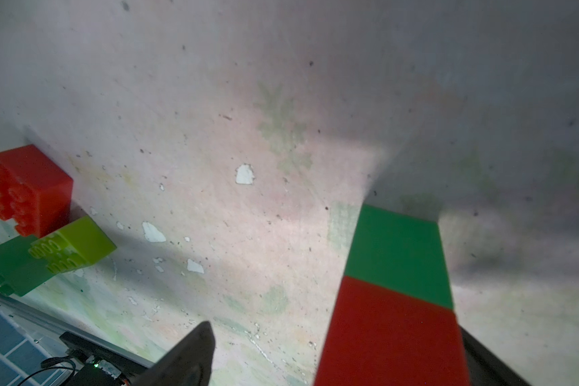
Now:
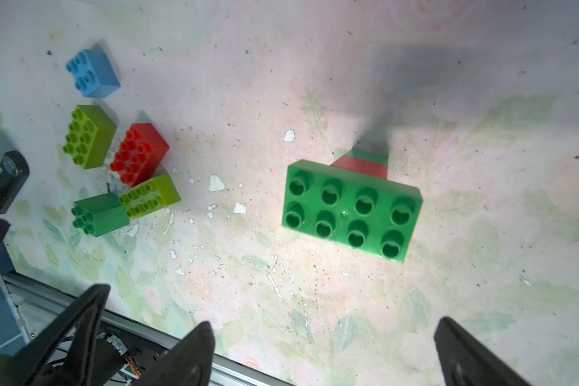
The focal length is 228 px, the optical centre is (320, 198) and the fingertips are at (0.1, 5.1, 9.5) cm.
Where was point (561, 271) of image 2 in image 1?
out of view
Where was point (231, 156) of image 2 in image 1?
[161, 198]
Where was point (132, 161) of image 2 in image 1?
[17, 209]
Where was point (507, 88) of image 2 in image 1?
out of view
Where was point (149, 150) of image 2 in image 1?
[34, 195]
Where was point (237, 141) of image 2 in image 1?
[162, 178]
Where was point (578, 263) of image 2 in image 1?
out of view
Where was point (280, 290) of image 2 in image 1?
[269, 356]
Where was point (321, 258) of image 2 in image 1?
[318, 337]
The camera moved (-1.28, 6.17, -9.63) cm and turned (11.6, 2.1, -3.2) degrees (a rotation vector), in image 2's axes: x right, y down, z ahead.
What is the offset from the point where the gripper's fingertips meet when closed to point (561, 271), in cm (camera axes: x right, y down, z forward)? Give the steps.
Same point in image 1: out of view, so can't triangulate
Depth by eye ≈ 17.4 cm
Right of the camera ≈ 18.5 cm
Down from the camera ≈ 5.2 cm
Offset = (right, down, depth) - fingertips = (18.5, 5.2, 17.4) - (0.1, 5.1, 9.5) = (18.4, 0.1, 7.9) cm
If I closed now, would that point be between the fingertips? no
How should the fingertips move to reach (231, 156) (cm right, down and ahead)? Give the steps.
Same point in image 1: (161, 198)
Lens distortion: small
Without the rotation = (161, 198) rotated by (-11.6, -2.1, 3.2) degrees = (144, 236)
Parallax in x = 144 - 231 = -87 px
Pixels from centre = 144 - 320 = -176 px
Depth = (focal length · move right - pixels from centre · move ahead) / parallax = (228 · (-1.28) - (-176) · (-9.63)) / (-87) = (-291.84 - 1694.88) / (-87) = -1986.72 / (-87) = 22.8 cm
Right of the camera ≈ -8.9 cm
Down from the camera ≈ -3.9 cm
Offset = (right, down, depth) - fingertips = (-8.9, -3.9, 22.8) - (0.1, 5.1, 9.5) = (-9.0, -9.0, 13.3) cm
If I closed now, would that point be between the fingertips? no
